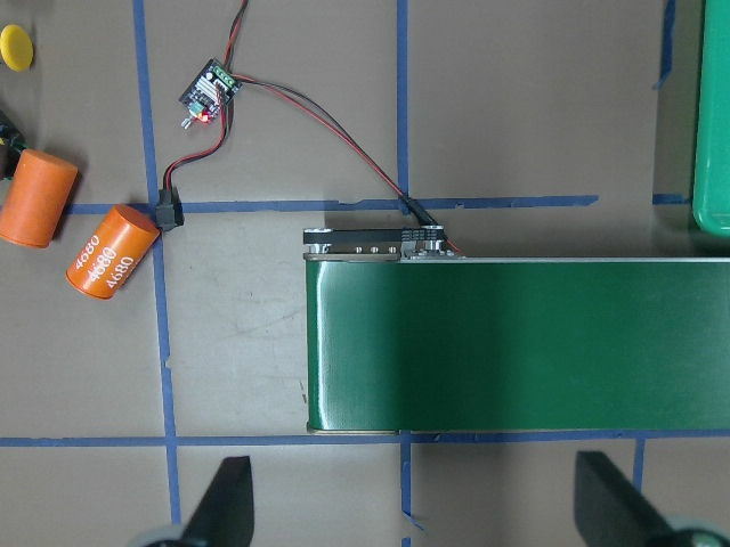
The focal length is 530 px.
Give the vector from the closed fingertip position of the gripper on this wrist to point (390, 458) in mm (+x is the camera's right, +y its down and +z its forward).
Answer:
(11, 130, 380)

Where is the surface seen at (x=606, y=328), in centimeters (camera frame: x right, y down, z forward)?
(20.1, 4.5, 44.6)

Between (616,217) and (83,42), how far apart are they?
523 mm

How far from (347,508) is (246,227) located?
0.307m

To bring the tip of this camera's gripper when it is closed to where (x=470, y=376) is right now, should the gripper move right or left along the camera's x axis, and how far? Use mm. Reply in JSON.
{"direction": "right", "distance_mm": 75}

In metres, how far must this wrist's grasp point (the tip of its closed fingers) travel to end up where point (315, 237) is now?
0.296

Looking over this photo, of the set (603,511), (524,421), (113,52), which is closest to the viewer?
(603,511)

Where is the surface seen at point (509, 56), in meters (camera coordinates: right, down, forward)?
(0.129, -0.201, 0.484)

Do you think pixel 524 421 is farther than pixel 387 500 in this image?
No

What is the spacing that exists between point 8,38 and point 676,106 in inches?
23.61

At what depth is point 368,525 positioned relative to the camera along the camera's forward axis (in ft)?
1.809

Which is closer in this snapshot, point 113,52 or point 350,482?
point 113,52

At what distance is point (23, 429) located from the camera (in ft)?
1.767

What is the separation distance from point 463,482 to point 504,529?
2.70 inches

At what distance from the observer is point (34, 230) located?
0.476 metres

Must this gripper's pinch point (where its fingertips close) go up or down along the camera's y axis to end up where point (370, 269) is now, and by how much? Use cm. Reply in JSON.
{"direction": "up", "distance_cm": 6.3}

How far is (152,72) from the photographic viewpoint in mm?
488

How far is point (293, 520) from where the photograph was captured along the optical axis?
55.1 centimetres

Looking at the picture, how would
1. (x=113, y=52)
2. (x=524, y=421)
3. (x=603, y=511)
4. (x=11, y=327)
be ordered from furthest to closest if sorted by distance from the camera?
(x=11, y=327), (x=113, y=52), (x=524, y=421), (x=603, y=511)

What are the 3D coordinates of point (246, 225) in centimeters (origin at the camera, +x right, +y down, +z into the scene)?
(-11.6, -4.9, 50.8)

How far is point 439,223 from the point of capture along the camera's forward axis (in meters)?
0.506

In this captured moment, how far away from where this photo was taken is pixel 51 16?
481 millimetres

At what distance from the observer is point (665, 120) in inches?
19.35

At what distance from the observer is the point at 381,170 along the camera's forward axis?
49.9 cm

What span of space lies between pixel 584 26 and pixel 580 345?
288 mm

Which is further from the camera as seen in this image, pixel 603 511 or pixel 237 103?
pixel 237 103

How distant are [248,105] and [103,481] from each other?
0.409 m
